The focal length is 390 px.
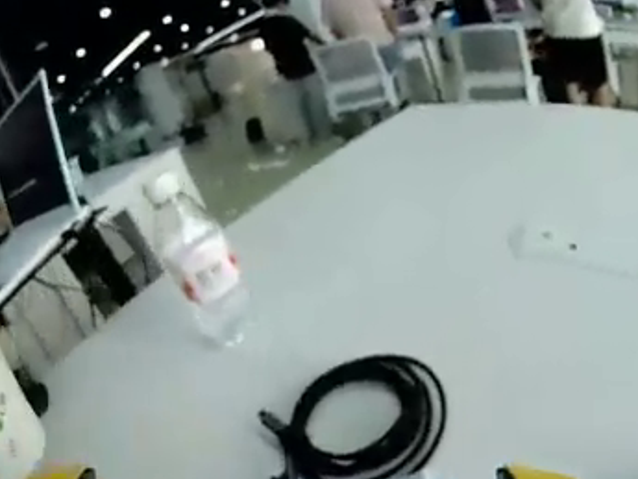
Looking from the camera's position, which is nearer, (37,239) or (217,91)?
(37,239)

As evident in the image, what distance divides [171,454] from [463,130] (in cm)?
72.9

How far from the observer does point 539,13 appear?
1.853 metres

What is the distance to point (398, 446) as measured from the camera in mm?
208

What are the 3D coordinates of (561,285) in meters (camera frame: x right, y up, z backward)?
(0.211, -0.032, -0.293)

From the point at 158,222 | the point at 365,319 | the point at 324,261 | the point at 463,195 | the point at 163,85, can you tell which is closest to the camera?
the point at 158,222

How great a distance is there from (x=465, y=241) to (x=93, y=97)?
17.994 feet

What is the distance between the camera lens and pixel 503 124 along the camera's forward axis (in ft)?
2.303

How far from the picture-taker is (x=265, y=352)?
0.340 metres

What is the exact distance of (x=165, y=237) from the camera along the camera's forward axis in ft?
1.015

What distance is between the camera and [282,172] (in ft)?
12.187

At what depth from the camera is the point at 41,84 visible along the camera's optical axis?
45.6 cm

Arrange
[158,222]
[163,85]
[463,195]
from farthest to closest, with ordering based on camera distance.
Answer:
[163,85], [463,195], [158,222]

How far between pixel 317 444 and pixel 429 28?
351.5 centimetres

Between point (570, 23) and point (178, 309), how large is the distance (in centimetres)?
247.7

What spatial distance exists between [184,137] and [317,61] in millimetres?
3128

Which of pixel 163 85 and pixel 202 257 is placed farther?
pixel 163 85

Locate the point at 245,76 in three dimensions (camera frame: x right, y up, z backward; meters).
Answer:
(-0.935, 2.199, -4.863)

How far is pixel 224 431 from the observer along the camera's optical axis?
270 millimetres

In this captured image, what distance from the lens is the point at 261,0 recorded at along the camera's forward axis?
10.071 ft

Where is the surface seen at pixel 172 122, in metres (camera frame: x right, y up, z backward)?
(-1.946, 1.655, -4.964)

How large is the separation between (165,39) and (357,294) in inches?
218.15

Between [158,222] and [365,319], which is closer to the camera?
[158,222]
